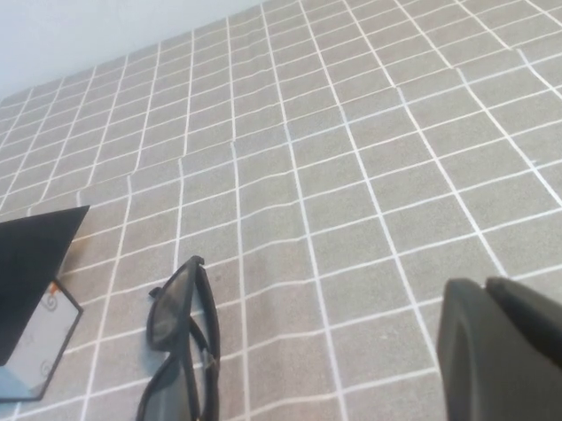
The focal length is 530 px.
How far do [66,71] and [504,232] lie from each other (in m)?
0.672

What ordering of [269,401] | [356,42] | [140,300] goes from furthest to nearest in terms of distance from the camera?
[356,42], [140,300], [269,401]

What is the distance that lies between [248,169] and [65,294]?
0.171m

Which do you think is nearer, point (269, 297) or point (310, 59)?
point (269, 297)

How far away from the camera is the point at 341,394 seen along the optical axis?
26.6cm

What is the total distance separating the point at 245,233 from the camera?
0.380 m

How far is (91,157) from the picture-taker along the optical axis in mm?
552

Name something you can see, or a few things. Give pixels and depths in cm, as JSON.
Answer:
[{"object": "case", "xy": [33, 296], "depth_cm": 33.6}]

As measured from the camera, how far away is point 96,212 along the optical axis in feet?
1.526

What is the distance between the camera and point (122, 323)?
0.349m

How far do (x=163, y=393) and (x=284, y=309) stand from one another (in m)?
0.082

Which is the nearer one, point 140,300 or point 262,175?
point 140,300

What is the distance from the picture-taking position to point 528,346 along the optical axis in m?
0.082

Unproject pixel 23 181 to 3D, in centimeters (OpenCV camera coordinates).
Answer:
(-27.1, -3.1, 56.2)

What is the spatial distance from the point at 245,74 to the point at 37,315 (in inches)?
14.11

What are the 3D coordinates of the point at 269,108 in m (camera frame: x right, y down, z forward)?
(-0.012, -0.099, 0.516)

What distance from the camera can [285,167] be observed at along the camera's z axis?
1.405ft

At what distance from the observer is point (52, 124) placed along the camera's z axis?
65.7 centimetres
